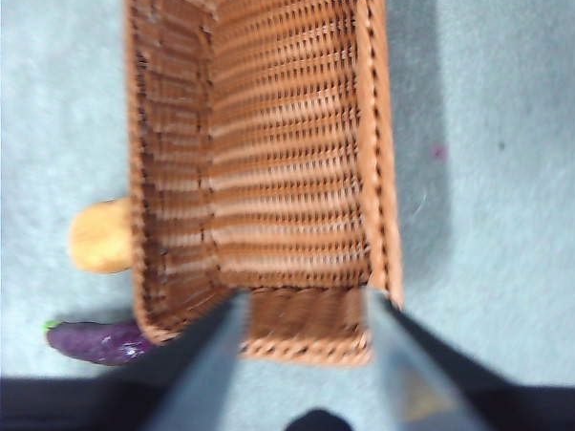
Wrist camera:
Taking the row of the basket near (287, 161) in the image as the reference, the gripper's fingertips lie below it.
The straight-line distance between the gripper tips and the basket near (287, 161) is 7 inches.
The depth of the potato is 13 inches.
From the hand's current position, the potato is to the left.
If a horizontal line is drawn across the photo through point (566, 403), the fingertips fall above it.
